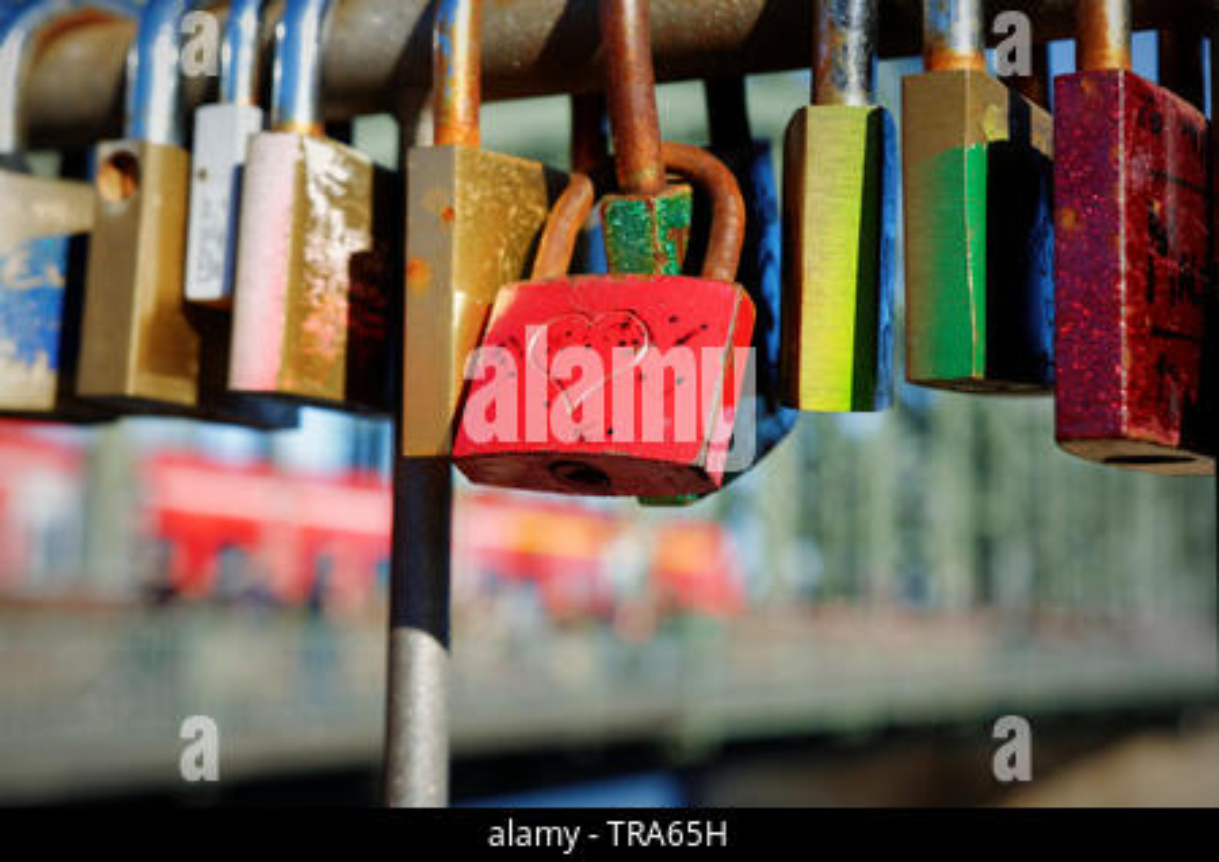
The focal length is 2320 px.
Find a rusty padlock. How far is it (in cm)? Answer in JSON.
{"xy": [613, 364], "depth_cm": 31.3}
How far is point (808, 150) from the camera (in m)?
0.322
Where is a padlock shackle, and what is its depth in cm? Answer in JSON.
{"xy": [678, 163], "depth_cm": 34.7}
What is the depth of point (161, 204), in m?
0.373
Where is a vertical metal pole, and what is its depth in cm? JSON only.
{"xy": [418, 594], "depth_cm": 34.3}
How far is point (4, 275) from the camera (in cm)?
38.9
